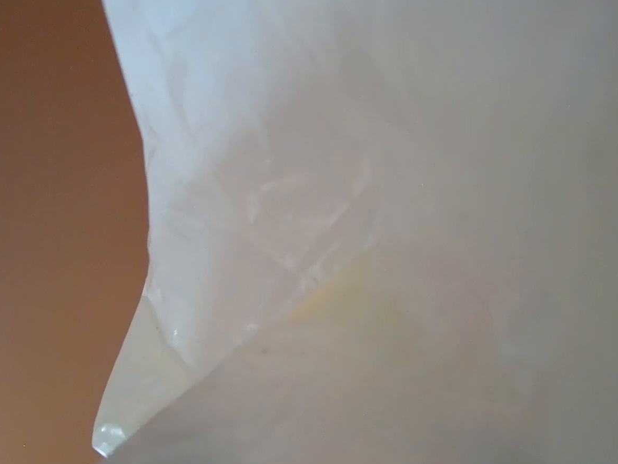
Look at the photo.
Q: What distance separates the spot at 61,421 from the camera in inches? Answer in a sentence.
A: It's roughly 17.6 in from the lens.
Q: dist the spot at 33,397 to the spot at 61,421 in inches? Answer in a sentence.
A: The distance is about 1.6 in.
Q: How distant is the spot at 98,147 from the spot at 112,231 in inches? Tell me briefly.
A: approx 3.8 in
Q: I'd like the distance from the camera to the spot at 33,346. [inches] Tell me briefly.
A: Approximately 17.2 in.
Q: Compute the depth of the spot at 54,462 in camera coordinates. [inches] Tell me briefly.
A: About 17.5 in.
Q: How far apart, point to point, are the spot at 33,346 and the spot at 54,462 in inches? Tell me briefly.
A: Somewhere around 5.2 in.
